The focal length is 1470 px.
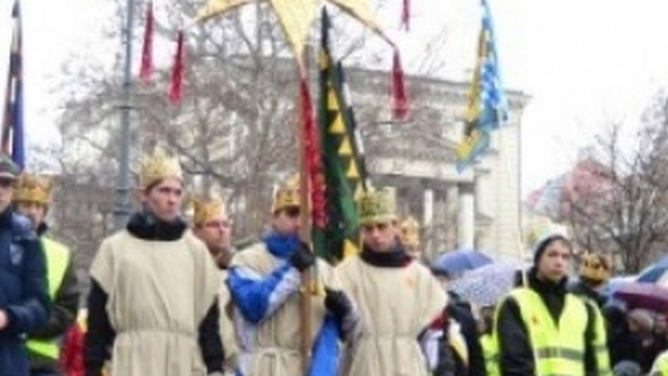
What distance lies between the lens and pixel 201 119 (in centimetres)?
4248

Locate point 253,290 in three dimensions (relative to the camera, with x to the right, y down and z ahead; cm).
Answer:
(-41, 52, 740)

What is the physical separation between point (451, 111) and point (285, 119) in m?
5.38

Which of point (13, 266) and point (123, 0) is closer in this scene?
point (13, 266)

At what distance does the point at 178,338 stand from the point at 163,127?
3553 centimetres

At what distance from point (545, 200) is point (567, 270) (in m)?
37.4

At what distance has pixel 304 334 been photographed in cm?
738

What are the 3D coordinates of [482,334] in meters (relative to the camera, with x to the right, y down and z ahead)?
(1.11, 1.09, 10.97)

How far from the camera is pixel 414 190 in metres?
48.8

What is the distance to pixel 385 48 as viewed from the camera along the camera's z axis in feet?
144

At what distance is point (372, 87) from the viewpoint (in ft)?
137

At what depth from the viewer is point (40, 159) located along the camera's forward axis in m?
42.4

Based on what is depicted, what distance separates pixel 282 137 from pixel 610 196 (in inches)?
595

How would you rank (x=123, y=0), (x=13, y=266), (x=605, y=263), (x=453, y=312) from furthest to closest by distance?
(x=123, y=0) → (x=453, y=312) → (x=605, y=263) → (x=13, y=266)

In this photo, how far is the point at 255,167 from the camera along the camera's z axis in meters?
40.9

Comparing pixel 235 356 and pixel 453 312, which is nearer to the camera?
pixel 235 356

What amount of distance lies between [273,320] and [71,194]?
1406 inches

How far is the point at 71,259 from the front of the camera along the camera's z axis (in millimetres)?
8105

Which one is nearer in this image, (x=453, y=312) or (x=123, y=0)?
(x=453, y=312)

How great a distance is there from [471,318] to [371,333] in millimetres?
4244

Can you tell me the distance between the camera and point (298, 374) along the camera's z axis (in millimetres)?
7428

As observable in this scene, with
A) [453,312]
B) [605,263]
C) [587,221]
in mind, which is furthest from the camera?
[587,221]

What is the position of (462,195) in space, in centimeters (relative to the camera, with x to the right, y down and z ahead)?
(456, 28, 5240)
